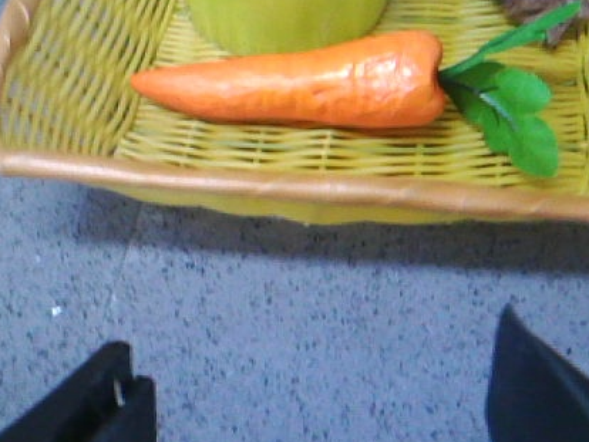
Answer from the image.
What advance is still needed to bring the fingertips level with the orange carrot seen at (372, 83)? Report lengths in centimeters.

19.6 cm.

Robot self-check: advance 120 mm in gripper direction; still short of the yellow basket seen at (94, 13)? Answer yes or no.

Yes.

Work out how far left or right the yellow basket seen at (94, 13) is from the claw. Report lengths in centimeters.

10.2 cm left.

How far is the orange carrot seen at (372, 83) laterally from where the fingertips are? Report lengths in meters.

0.025 m right.

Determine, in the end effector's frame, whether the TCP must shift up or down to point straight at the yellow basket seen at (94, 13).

Up.

